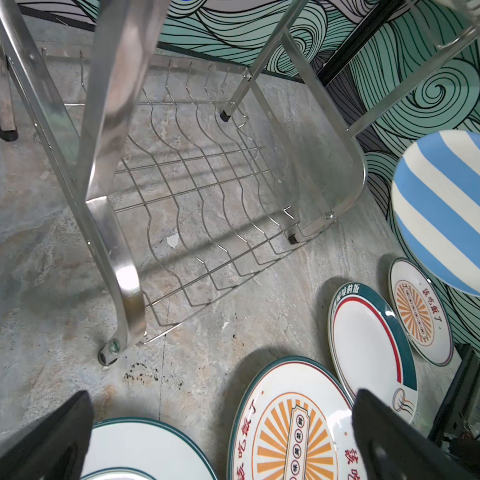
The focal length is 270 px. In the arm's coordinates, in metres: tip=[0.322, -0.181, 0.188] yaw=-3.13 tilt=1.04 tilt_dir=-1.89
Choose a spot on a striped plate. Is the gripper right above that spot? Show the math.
Striped plate: at (469, 199)
Spot straight below the gripper: (119, 402)
Offset right in the picture ~ 0.332 m
Offset up in the picture ~ 0.195 m
Picture right, in the arm's axes = (cos(yaw), sin(yaw)) = (cos(-3.13), sin(-3.13)) = (-1.000, -0.012)
Picture up, in the arm's axes = (-sin(yaw), cos(yaw)) = (0.012, -1.000)
Move = offset right * picture right + offset up * picture up = 0.332 * (-1.000, -0.012) + 0.195 * (0.012, -1.000) = (-0.330, -0.199) m
New position = tip + move = (0.322, -0.181) + (-0.330, -0.199) = (-0.008, -0.380) m
Distance to move = sqrt((-0.330)**2 + (-0.199)**2) = 0.385 m
Lined up (within 0.02 m)? 0.385 >= 0.02, so no
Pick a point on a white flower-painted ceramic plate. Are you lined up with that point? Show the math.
White flower-painted ceramic plate: at (293, 439)
Spot straight below the gripper: (119, 402)
Offset right in the picture ~ 0.197 m
Offset up in the picture ~ -0.036 m
Picture right, in the arm's axes = (cos(yaw), sin(yaw)) = (cos(-3.13), sin(-3.13)) = (-1.000, -0.012)
Picture up, in the arm's axes = (-sin(yaw), cos(yaw)) = (0.012, -1.000)
Move = offset right * picture right + offset up * picture up = 0.197 * (-1.000, -0.012) + (-0.036) * (0.012, -1.000) = (-0.197, 0.034) m
New position = tip + move = (0.322, -0.181) + (-0.197, 0.034) = (0.125, -0.147) m
Distance to move = sqrt((-0.197)**2 + 0.034**2) = 0.200 m
Lined up (within 0.02 m)? 0.200 >= 0.02, so no
